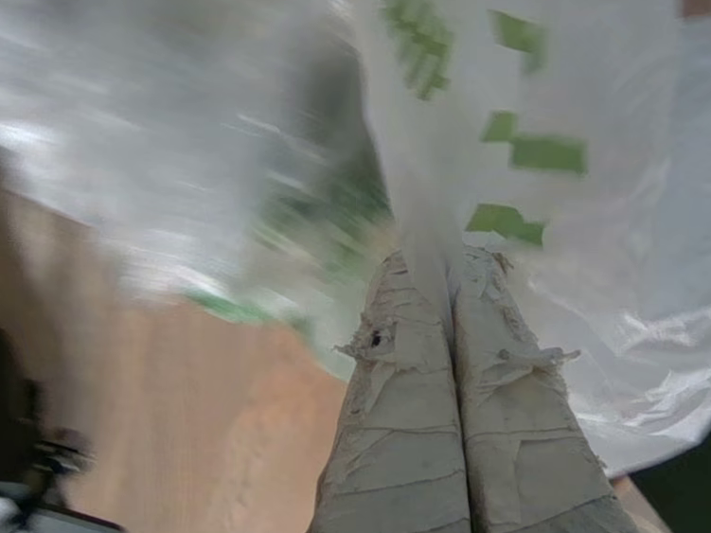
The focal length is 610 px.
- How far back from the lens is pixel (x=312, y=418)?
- 94.2 cm
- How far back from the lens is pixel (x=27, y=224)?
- 50.7 cm
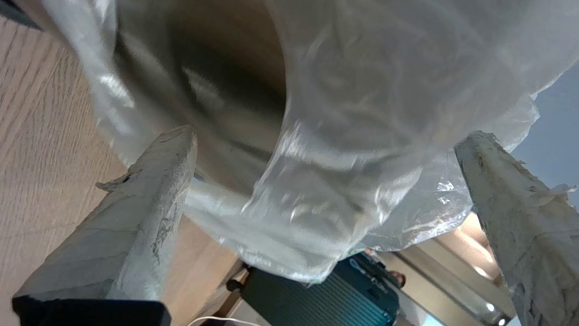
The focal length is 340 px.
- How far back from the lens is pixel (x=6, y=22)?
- 25.8 cm
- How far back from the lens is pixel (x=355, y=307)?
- 137.3 cm
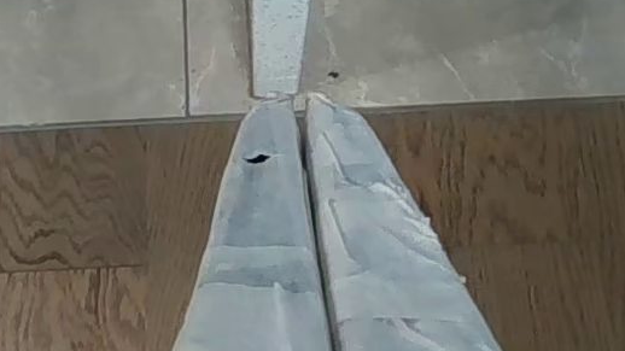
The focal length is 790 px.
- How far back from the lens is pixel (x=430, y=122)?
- 72.9 cm
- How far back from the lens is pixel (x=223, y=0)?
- 75.0 cm
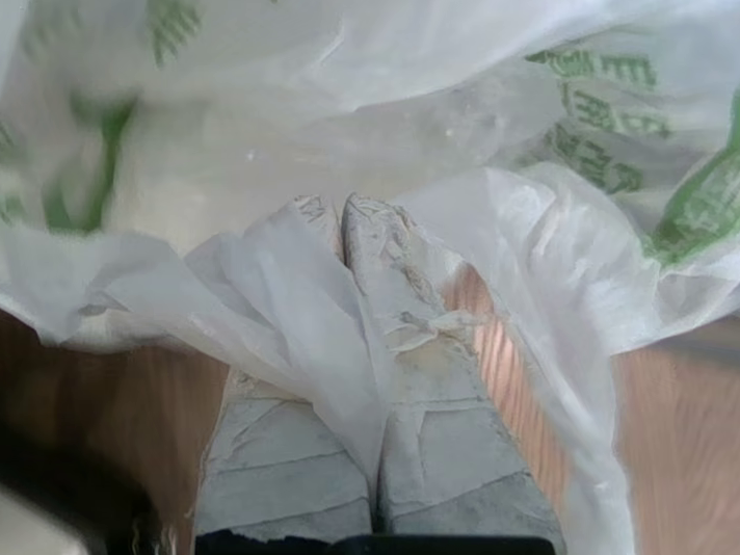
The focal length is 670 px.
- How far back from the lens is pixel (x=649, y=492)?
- 74.0 cm
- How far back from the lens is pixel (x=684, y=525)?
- 75.2 cm
